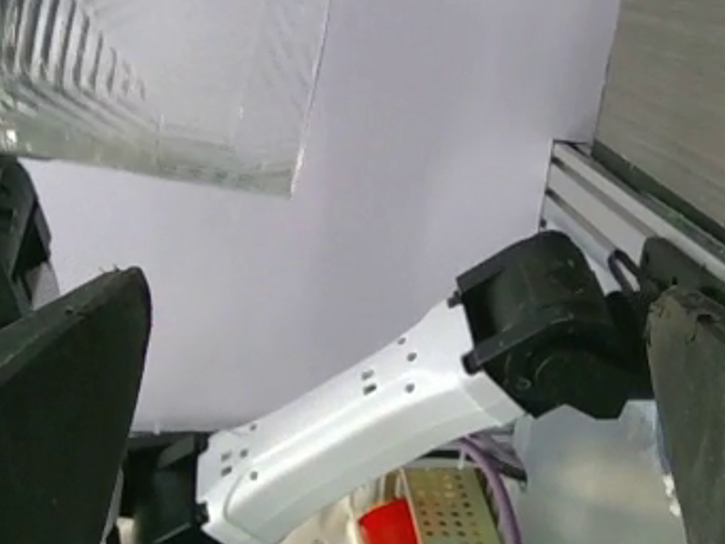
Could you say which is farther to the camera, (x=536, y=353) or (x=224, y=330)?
(x=224, y=330)

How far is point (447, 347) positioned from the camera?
0.484m

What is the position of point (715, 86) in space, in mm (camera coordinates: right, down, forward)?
(213, -112, 535)

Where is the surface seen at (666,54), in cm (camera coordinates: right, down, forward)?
(20.4, -14.6, 59.6)

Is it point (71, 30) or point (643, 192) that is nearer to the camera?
point (71, 30)

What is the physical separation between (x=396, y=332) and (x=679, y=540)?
1.132ft

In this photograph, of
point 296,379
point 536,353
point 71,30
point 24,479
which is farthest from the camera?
point 296,379

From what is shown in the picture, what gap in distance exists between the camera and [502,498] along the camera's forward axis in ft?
2.431

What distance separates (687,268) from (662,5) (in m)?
0.194

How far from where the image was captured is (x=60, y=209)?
0.759 m

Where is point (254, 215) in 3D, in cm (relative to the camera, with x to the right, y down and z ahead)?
(-9.0, -4.9, 78.5)

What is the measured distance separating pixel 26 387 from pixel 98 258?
0.694 meters

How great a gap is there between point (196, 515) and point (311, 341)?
318 millimetres

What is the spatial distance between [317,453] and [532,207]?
1.297 ft

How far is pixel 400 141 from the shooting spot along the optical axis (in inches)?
30.69

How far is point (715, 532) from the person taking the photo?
0.118 m

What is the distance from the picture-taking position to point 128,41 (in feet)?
0.605

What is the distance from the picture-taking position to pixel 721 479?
0.377 ft

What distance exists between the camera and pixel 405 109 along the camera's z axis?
2.523 feet

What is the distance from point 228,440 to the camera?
547 mm

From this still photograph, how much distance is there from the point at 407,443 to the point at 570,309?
11.5 centimetres

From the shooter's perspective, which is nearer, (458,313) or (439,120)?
(458,313)

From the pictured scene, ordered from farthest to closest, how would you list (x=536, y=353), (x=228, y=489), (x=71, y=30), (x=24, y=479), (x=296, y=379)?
1. (x=296, y=379)
2. (x=228, y=489)
3. (x=536, y=353)
4. (x=71, y=30)
5. (x=24, y=479)
